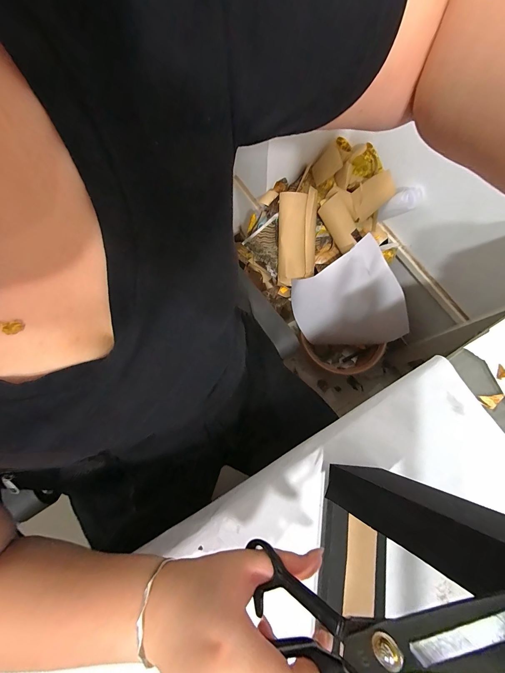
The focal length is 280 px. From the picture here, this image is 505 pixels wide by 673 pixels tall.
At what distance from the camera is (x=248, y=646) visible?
178 mm

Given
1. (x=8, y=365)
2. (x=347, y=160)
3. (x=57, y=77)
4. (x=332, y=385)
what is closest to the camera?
(x=57, y=77)

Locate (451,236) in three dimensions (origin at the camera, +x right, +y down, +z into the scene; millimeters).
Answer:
(453, -228, 631)

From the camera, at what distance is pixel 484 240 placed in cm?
56.9

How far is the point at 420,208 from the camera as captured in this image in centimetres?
66.0

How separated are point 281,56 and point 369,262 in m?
0.58

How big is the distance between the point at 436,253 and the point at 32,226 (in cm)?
80.3

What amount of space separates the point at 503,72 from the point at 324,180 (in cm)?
66.0

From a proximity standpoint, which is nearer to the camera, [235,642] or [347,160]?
[235,642]

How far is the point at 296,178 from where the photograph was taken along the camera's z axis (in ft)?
2.44

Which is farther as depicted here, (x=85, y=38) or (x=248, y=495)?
(x=248, y=495)

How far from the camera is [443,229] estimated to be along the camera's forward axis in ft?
2.09

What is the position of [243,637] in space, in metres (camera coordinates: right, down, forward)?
(-0.006, 0.197, 0.181)

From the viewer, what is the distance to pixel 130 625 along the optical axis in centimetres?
21.7

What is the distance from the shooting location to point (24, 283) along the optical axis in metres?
0.17

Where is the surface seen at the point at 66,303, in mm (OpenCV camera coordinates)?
(-132, -24, 197)

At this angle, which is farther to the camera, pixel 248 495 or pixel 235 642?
pixel 248 495

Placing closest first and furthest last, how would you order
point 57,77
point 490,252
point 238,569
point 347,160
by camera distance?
point 57,77
point 238,569
point 490,252
point 347,160

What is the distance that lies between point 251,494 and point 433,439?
0.784 ft

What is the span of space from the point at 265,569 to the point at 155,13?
1.203ft

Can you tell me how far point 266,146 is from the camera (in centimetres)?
59.7

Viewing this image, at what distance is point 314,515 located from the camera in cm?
33.8

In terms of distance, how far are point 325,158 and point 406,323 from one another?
502 millimetres
